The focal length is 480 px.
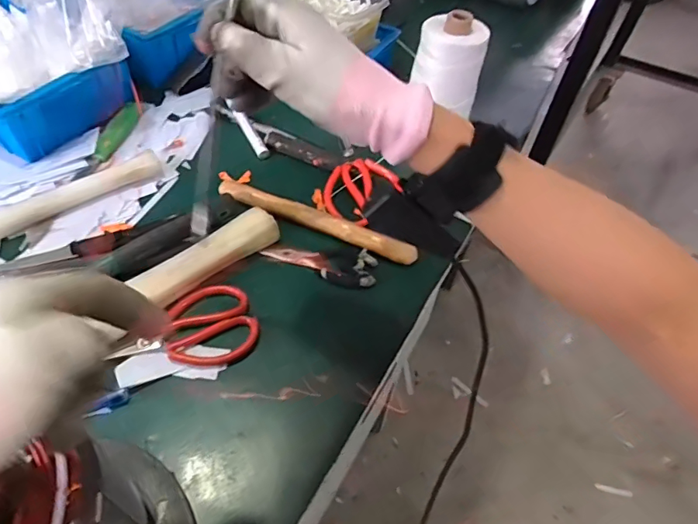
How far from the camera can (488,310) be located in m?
1.351

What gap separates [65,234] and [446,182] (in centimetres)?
44.0

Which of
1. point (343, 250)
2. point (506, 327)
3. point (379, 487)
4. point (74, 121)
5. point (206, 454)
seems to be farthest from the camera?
point (506, 327)

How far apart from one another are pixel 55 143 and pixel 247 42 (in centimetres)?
46.3

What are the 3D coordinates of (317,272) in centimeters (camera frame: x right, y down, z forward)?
(-3.5, 1.1, 52.3)

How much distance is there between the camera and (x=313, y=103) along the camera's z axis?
282mm

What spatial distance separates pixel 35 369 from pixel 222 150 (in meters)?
0.510

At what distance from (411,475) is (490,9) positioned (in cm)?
101.6

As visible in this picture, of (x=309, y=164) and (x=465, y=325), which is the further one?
(x=465, y=325)

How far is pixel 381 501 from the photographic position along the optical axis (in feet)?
3.528

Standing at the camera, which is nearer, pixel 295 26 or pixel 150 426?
pixel 295 26

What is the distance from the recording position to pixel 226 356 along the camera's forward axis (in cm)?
45.4

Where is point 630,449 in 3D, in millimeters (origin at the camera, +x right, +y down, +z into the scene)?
(636, 423, 1122)

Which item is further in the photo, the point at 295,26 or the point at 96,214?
the point at 96,214

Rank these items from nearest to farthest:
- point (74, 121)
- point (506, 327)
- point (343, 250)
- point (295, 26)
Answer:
1. point (295, 26)
2. point (343, 250)
3. point (74, 121)
4. point (506, 327)

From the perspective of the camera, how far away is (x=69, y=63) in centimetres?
58.0

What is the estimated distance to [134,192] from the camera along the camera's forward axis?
57.3cm

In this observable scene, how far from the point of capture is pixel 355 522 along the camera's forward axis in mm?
1036

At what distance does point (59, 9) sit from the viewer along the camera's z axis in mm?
563

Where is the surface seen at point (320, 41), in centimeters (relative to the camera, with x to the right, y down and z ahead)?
(-1.7, -12.9, 28.2)

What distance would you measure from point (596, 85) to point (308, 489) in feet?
5.927

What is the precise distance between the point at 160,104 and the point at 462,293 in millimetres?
1017

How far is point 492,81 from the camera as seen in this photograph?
1.176m
